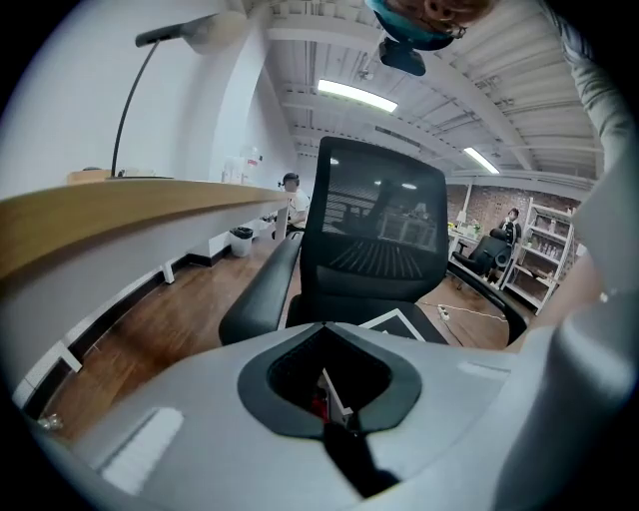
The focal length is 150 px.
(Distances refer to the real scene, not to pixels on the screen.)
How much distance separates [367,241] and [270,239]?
2174 millimetres

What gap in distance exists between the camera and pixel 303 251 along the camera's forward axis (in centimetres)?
39.3

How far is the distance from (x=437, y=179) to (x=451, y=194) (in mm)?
5406

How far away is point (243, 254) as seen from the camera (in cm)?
160.6

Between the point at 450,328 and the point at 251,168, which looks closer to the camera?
the point at 450,328

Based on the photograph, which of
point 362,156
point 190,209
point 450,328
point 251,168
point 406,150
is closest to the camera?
point 190,209

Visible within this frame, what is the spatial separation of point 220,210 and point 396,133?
13.739ft

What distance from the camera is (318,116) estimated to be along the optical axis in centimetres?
309.0

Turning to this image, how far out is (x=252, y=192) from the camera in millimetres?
217

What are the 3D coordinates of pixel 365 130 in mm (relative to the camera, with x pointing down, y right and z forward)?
(-3120, 1203, 3187)

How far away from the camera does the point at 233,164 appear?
1.961 ft

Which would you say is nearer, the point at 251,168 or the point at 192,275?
the point at 192,275

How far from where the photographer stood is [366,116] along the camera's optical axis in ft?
8.353

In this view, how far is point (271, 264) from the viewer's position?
0.689 feet

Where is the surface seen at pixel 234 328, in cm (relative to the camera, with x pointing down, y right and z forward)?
(6.4, -7.0, 10.6)

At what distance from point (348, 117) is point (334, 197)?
3.571 m

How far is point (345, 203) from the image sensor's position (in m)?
0.420
